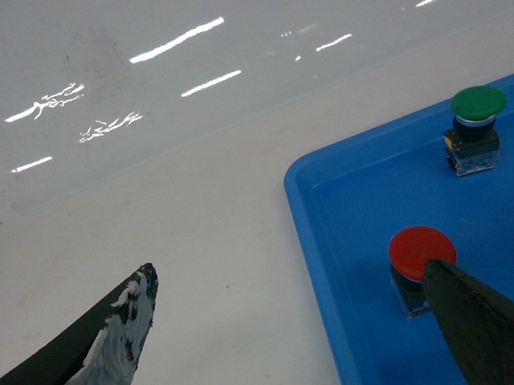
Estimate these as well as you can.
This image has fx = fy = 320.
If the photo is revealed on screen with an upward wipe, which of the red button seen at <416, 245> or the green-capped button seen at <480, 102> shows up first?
the red button

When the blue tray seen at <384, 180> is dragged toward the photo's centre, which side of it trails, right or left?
right

